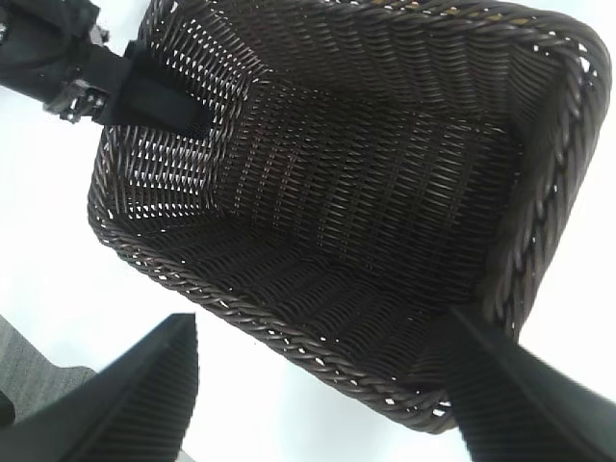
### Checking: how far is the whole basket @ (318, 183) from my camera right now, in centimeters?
36.4

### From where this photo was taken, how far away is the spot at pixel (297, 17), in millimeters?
295

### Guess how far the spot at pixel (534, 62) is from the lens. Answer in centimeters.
22.6

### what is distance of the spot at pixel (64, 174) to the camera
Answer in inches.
19.7

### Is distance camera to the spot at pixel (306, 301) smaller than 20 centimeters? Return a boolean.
False

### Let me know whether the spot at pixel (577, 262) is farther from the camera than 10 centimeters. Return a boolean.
True

